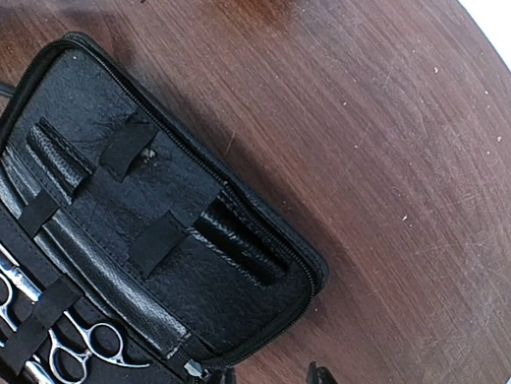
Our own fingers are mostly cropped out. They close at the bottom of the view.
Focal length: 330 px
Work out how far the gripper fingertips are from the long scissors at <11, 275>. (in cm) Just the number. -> 18.3
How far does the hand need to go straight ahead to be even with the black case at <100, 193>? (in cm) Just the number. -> 10.7
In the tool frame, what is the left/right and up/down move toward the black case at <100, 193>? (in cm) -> left by 10.1, then up by 1.9
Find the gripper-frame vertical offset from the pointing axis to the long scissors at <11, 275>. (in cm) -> down by 2.3
